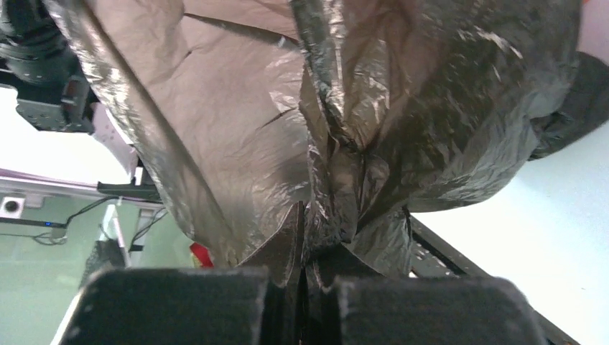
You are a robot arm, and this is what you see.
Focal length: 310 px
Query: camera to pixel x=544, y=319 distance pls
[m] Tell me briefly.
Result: The depth is 0.383 meters.
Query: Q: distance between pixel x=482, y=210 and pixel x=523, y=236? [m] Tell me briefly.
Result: 0.064 meters
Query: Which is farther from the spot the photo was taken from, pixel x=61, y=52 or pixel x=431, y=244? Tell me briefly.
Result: That's pixel x=431, y=244.
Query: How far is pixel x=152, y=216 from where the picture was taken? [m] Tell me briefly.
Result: That's 0.860 meters.
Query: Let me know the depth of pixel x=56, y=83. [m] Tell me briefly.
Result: 0.309 meters or so.
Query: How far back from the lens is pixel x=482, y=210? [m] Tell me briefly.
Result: The depth is 0.463 meters.
